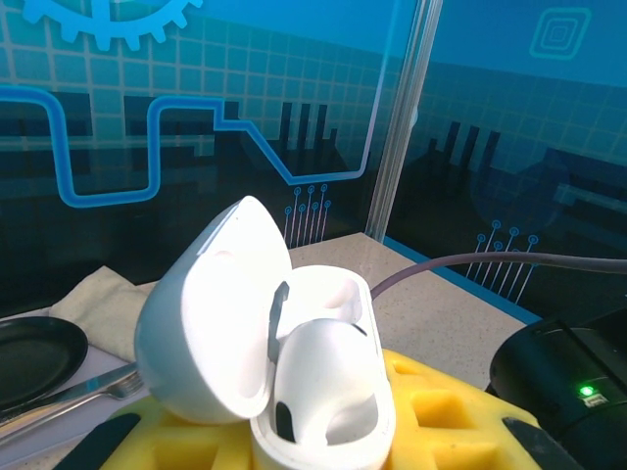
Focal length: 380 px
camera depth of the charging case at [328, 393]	0.061 m
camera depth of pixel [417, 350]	0.571 m
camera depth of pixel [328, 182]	0.820 m
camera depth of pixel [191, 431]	0.063 m
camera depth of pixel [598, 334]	0.161 m
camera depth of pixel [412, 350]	0.569 m
